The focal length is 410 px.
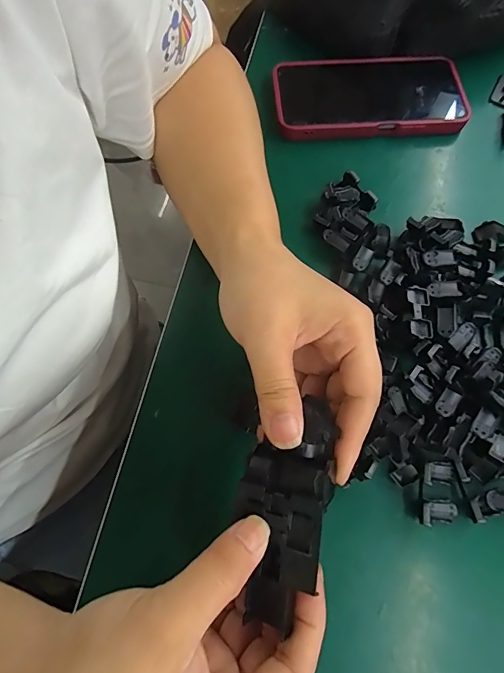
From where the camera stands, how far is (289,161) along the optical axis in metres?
0.338

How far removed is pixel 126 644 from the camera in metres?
0.154

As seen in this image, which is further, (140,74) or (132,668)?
(140,74)

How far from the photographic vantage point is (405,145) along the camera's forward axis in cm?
35.3

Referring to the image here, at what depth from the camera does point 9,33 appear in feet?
0.517

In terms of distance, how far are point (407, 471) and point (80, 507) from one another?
335mm

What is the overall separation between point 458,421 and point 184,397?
0.568 feet

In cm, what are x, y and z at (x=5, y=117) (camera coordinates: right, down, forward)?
(-10.3, -9.2, 16.9)

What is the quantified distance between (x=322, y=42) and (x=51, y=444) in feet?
1.419

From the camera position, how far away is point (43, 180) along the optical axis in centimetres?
19.5

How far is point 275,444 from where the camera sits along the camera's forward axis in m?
0.186

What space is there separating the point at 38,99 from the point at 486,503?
0.321 metres

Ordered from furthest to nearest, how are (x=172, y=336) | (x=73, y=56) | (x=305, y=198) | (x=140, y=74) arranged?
(x=305, y=198) → (x=172, y=336) → (x=140, y=74) → (x=73, y=56)

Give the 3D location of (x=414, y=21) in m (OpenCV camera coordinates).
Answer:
(0.144, -0.278, 0.344)

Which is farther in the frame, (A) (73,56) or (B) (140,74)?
(B) (140,74)

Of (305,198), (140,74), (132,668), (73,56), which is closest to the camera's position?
(132,668)

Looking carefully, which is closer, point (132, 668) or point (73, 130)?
point (132, 668)

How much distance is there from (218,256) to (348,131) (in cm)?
19.3

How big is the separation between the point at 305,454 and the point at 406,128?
29.4 cm

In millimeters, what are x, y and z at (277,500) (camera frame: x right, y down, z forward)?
(12, 74, 193)

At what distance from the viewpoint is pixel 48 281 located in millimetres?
217

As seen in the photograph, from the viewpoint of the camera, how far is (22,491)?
13.32 inches

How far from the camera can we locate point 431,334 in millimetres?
268
